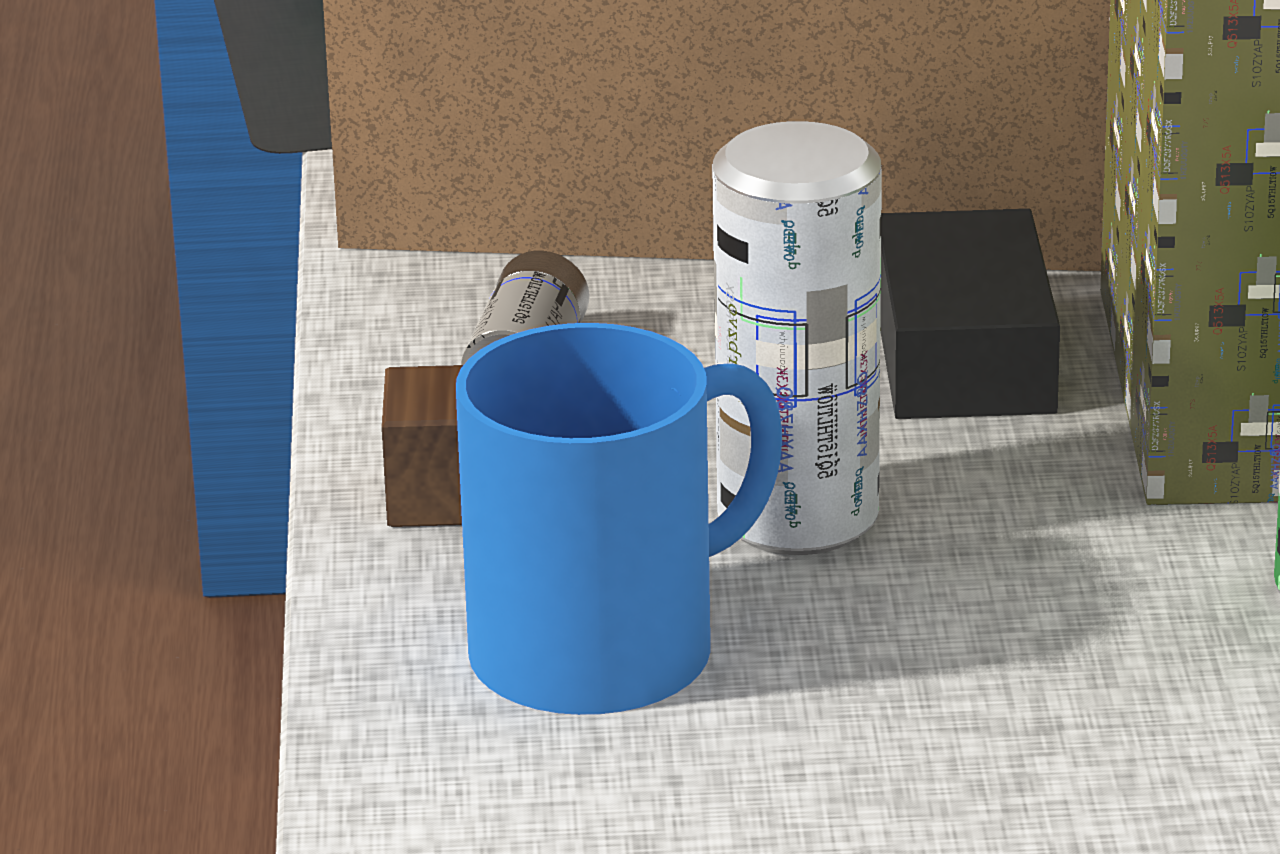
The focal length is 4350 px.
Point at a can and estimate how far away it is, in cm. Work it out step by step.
Pixel: (801, 325)
Opposite edges: (797, 121), (797, 554)
Apparent size = 554 - 121 = 433 px
True size ~ 14.0 cm
Distance from the camera = focal length * true size / apparent size = 4350 * 14.0 / 433 = 140.6 cm
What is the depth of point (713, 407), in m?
1.499
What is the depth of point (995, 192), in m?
1.569
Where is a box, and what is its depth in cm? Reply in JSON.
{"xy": [967, 315], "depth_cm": 147.9}
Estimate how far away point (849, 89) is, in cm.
155.6
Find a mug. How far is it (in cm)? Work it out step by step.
Pixel: (597, 512)
Opposite edges: (614, 324), (632, 708)
Apparent size = sqrt((632 - 614)**2 + (708 - 324)**2) = 384 px
True size ~ 11.9 cm
Distance from the camera = focal length * true size / apparent size = 4350 * 11.9 / 384 = 134.8 cm
